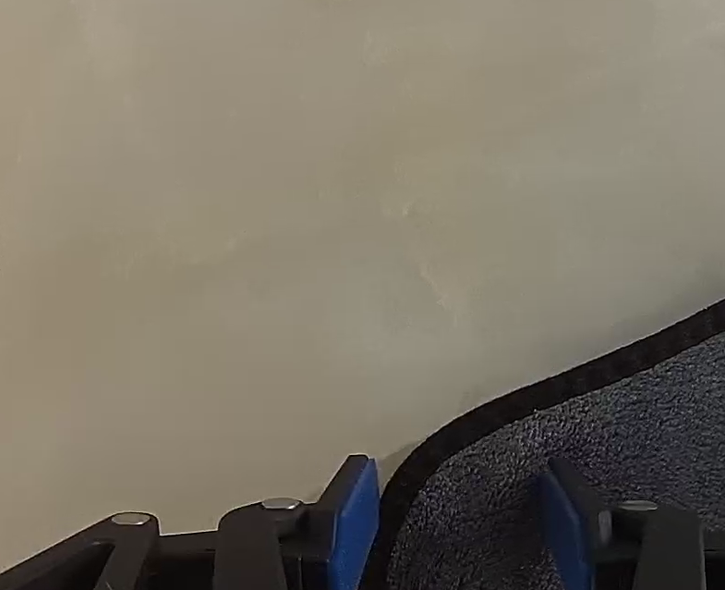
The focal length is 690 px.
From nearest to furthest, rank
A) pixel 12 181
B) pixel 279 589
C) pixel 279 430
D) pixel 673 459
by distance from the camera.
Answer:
pixel 279 589 < pixel 673 459 < pixel 279 430 < pixel 12 181

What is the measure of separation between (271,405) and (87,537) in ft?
0.29

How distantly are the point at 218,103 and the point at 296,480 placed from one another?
14.6 cm

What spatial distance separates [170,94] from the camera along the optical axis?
0.834 ft

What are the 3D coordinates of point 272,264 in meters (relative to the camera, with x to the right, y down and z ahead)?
(-0.027, -0.009, 0.204)

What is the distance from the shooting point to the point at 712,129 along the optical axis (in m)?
0.22

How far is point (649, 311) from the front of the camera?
0.596 ft

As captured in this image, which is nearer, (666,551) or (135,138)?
(666,551)

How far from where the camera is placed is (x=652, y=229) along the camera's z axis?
0.643ft

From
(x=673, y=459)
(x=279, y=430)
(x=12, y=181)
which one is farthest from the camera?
(x=12, y=181)

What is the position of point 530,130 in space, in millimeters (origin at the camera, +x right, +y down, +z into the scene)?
(56, -56, 223)

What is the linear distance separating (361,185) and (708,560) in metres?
0.16

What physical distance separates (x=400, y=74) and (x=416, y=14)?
4.0cm

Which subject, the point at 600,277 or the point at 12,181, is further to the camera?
the point at 12,181

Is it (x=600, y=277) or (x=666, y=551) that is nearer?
(x=666, y=551)

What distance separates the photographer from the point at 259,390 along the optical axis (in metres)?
0.18

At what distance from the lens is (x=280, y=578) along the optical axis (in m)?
0.08

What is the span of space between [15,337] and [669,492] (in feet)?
0.64

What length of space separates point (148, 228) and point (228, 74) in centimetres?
7.6

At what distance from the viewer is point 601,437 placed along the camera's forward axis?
157mm

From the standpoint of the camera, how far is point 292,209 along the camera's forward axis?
215 millimetres

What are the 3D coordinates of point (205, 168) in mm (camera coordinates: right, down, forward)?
(-54, -43, 229)

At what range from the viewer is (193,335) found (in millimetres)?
194
